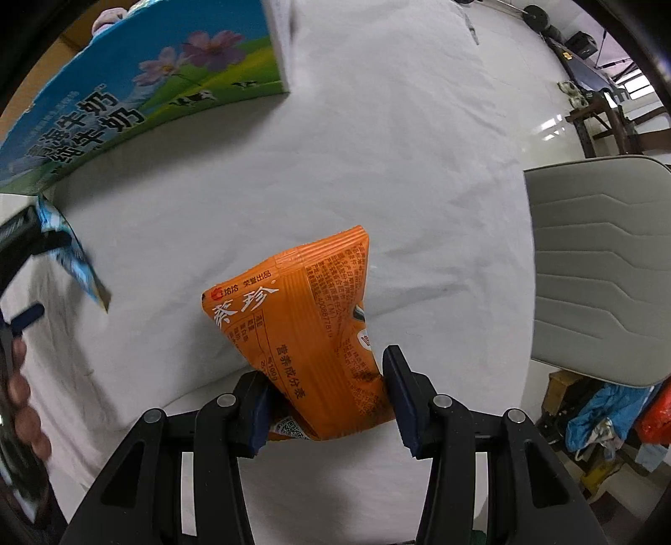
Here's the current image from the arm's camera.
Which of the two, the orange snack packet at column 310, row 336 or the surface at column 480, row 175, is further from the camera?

The surface at column 480, row 175.

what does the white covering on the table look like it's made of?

it looks like a thin, wrinkled fabric.

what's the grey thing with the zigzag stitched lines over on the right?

a padded chair

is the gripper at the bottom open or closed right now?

partly open

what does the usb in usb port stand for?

universal serial bus

